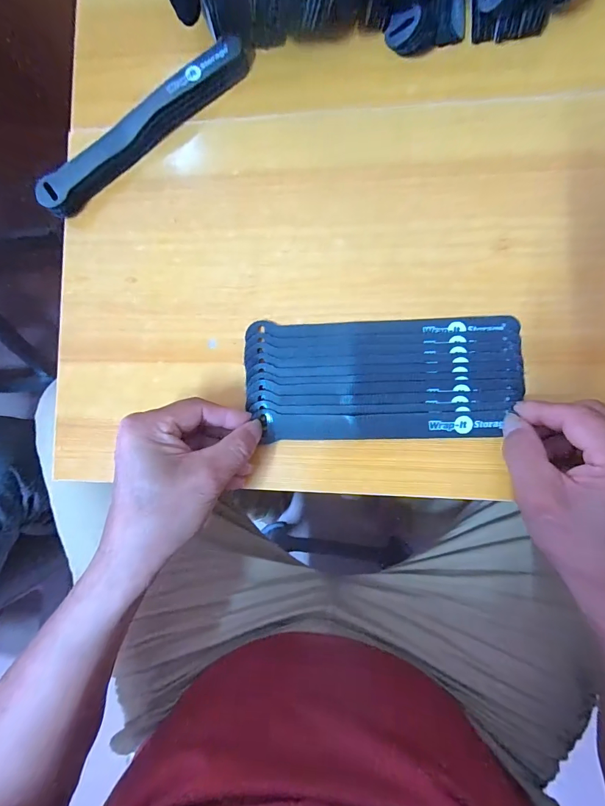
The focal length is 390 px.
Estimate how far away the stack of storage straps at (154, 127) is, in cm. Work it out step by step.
Endpoints: (43, 208), (245, 50)
Physical size ≈ 20.9 cm
Size in pixels = √((245 − 43)² + (208 − 50)²) = 256 px
Distance from the camera = focal length × physical size / size in pixels = 390 × 20.9 / 256 = 31.8 cm
